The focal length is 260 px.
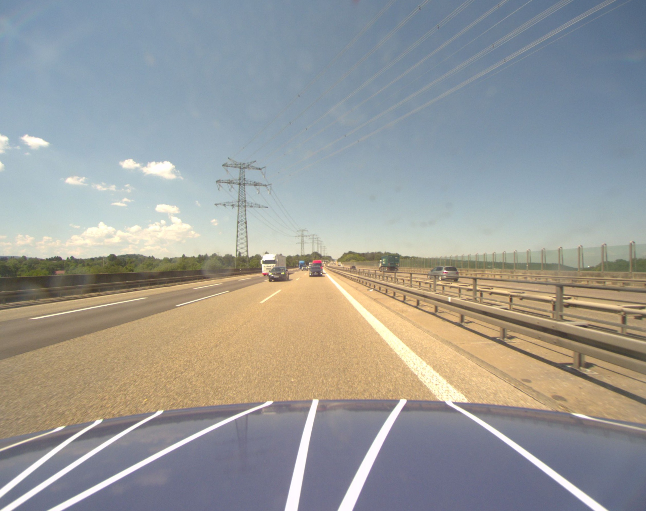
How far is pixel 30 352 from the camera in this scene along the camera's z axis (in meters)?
5.39

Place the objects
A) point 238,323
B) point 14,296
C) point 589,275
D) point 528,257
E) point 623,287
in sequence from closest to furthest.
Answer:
1. point 238,323
2. point 14,296
3. point 623,287
4. point 589,275
5. point 528,257

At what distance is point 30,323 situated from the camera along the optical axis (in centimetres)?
860

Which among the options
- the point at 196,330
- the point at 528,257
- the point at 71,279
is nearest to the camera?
the point at 196,330

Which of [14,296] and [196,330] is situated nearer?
[196,330]

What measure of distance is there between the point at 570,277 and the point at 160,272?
40509 millimetres

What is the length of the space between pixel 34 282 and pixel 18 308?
3.15 m

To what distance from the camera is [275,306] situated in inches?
424

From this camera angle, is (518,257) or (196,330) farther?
(518,257)

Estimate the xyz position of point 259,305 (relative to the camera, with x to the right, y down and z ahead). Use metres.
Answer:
(-2.81, 2.20, 11.16)

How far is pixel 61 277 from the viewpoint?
15.5 metres

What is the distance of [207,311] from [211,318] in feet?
4.97

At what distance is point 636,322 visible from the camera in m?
4.43

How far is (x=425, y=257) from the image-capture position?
6151cm

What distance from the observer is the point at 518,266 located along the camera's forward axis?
33228mm

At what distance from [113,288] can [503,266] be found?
1689 inches

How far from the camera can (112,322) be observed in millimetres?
8443

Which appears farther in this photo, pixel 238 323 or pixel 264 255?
pixel 264 255

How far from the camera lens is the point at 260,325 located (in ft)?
24.1

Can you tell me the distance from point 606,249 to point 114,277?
41.1 m

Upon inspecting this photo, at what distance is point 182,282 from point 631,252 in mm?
40813

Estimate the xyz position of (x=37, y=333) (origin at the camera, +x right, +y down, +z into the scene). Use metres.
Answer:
(-8.28, 2.25, 7.13)

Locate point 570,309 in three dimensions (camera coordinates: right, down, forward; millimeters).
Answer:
(5207, 1146, 5574)
